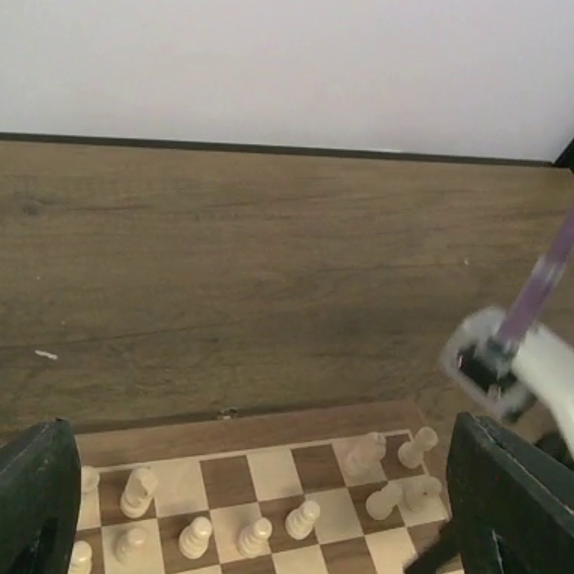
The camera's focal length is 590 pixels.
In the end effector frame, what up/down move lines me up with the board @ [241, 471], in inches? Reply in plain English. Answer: A correction of 8.3 inches down.
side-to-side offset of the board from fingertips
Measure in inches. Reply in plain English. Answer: My estimate is 0.5 inches left.
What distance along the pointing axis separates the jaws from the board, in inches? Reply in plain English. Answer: Something like 7.8 inches.
